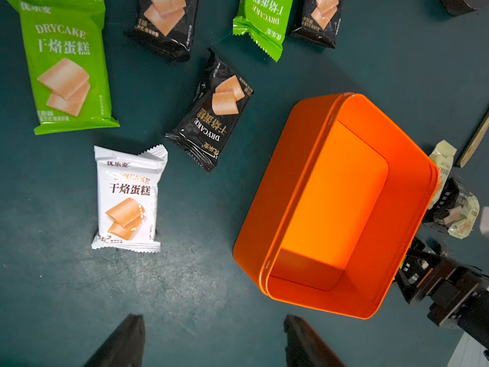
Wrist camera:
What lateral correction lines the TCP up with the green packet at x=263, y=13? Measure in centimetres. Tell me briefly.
Probably 3.9 cm to the right.

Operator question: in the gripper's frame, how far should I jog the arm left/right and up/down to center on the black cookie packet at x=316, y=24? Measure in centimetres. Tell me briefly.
You'd move 9.1 cm to the right and 12.6 cm up.

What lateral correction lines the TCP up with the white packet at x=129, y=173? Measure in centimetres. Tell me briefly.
Probably 6.6 cm to the left.

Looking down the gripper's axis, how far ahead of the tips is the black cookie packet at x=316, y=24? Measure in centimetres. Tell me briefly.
The black cookie packet at x=316, y=24: 19.2 cm.

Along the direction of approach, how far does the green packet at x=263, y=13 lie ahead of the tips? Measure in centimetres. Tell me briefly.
That'd be 17.2 cm.

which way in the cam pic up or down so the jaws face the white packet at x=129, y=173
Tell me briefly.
Up in the wrist-cam view.

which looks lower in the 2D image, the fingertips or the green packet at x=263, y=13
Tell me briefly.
The fingertips are lower in the 2D image.

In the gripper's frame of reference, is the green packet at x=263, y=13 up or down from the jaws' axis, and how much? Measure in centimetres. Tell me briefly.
You'd move 13.0 cm up.

